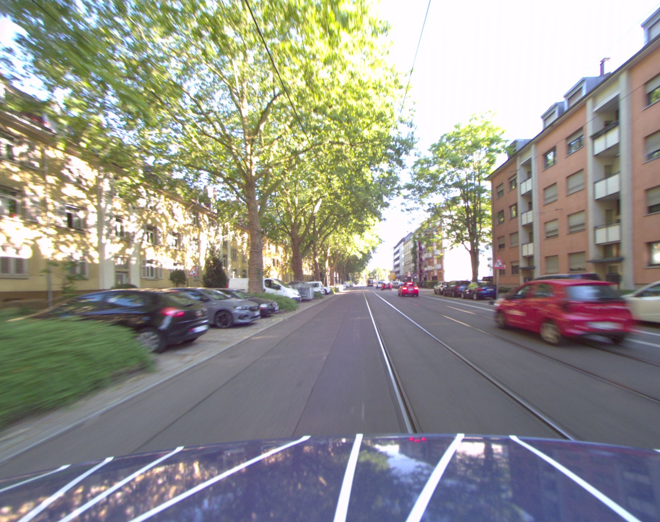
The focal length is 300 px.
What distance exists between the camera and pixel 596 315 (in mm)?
5044

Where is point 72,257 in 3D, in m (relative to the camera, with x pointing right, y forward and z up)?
(-15.59, 20.20, 0.04)

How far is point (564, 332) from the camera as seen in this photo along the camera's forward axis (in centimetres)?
570

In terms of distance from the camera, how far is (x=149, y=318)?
22.5 feet

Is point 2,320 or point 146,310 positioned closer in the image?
point 2,320

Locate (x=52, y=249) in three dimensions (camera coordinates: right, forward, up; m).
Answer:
(-15.72, 19.07, 0.51)

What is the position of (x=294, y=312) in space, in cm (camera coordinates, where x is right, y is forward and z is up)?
(-185, 1686, -296)

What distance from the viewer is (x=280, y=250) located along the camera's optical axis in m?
66.3

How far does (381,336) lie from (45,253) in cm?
2004

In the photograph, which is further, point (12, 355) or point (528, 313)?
point (528, 313)

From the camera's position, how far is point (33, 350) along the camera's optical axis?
14.3 feet

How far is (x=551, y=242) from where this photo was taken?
22813 mm

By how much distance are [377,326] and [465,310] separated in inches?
290

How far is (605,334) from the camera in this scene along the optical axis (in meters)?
4.85

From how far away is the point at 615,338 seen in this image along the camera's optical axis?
185 inches

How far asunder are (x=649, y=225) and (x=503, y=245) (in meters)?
16.9

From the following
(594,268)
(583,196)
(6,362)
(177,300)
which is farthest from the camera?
(583,196)

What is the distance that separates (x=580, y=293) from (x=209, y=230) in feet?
124

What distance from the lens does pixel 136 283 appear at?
24948 mm

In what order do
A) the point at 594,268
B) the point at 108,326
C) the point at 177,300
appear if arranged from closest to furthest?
the point at 108,326 < the point at 177,300 < the point at 594,268

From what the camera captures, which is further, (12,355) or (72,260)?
(72,260)

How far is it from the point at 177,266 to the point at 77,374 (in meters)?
28.7

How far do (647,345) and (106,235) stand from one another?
27.7 meters
